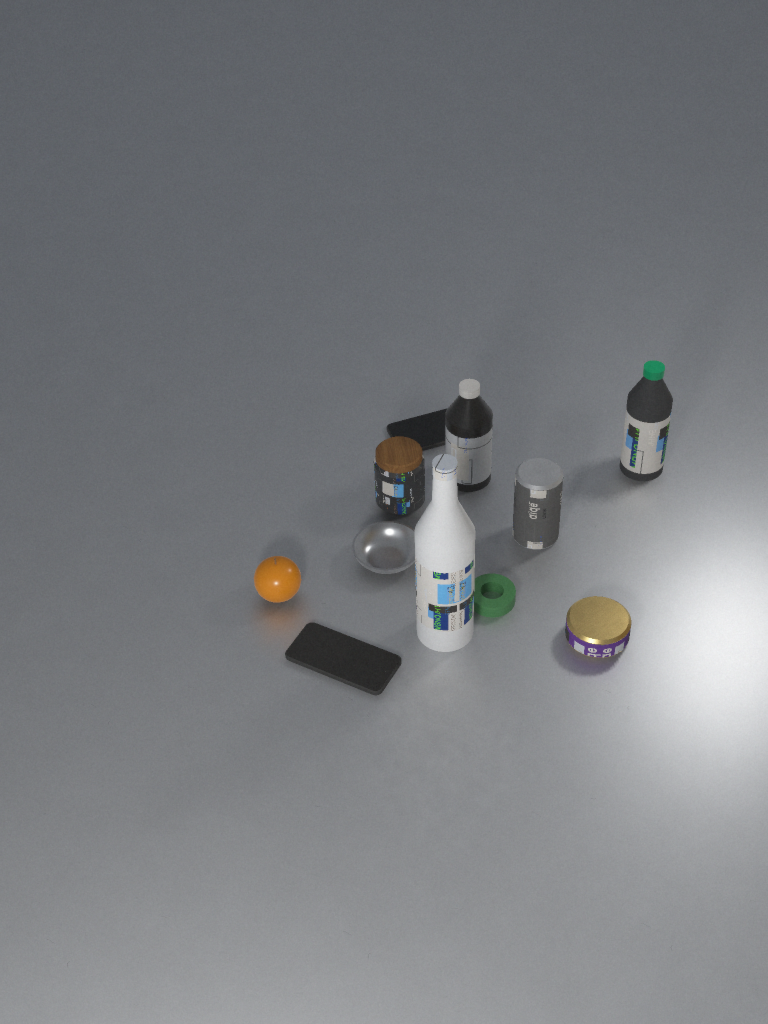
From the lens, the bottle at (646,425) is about 6.4 feet away.
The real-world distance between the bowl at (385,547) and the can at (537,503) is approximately 0.8 feet.
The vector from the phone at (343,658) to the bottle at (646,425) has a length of 1.8 feet.
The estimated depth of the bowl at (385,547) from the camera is 6.3 feet.
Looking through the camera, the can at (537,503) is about 6.1 feet away.
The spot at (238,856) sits 5.2 feet from the camera.
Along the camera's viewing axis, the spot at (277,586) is 6.0 feet out.
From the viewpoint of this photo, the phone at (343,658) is 5.8 feet away.
